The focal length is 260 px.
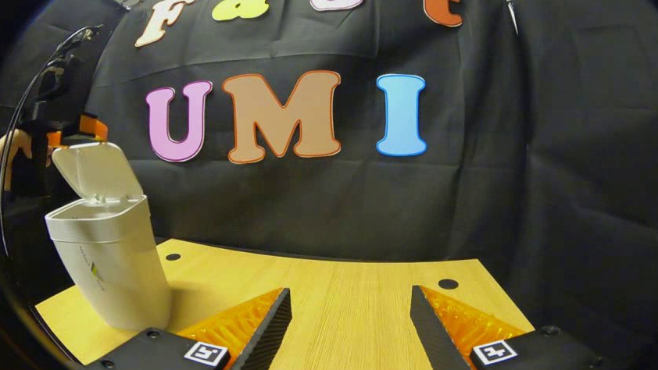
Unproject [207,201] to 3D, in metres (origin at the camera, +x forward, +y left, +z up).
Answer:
(0.808, 0.415, -0.059)

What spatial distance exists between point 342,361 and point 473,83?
0.932 metres

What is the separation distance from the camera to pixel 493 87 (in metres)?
0.712

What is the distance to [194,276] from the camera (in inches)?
24.02

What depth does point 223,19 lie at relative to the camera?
0.698 metres

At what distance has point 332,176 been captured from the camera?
78.6 cm

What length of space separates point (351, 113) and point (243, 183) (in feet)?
1.368

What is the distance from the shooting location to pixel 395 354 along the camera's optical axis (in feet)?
1.141

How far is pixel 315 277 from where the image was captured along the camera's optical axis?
25.82 inches

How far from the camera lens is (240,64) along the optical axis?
2.405ft

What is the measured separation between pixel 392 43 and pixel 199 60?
2.148 feet

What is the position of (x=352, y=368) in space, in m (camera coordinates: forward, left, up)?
(0.318, -0.034, -0.342)

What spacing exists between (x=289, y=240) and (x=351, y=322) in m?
0.423

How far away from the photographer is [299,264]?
0.738 m
